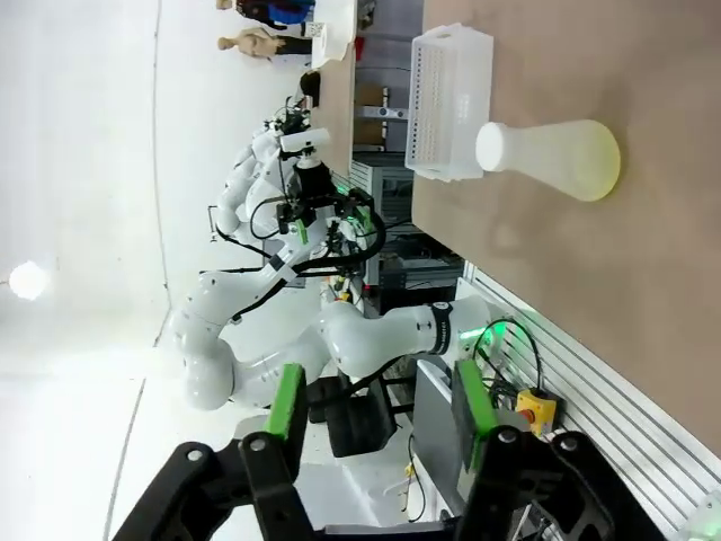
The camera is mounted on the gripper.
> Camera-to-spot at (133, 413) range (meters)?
approximately 3.072m
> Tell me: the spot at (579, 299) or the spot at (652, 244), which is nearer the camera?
the spot at (652, 244)
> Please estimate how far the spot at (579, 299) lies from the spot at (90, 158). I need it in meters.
approximately 4.698m
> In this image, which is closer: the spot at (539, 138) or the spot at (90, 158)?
the spot at (539, 138)
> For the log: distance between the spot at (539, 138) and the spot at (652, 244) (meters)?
approximately 0.177m
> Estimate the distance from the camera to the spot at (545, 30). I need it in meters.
approximately 0.488m
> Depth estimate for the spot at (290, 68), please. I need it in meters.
approximately 4.074m
